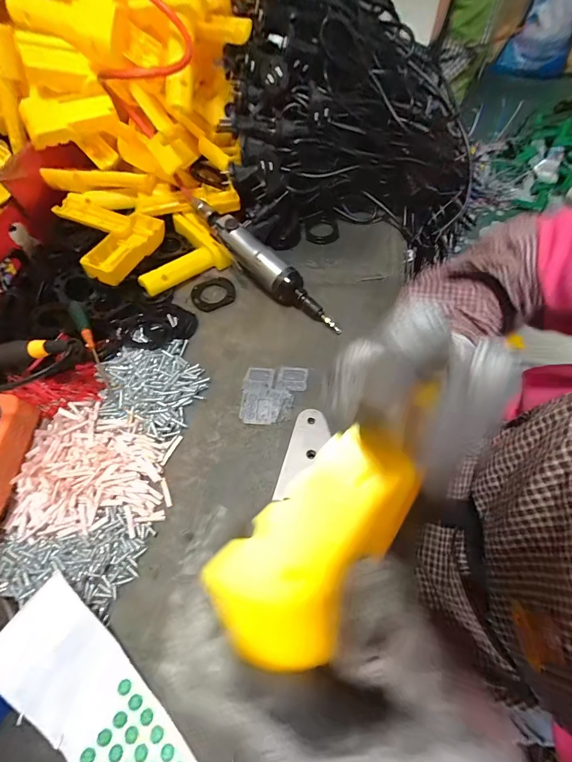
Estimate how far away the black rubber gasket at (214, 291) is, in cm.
44.4
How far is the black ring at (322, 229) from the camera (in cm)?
49.7
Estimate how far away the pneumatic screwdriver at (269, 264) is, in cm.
43.1
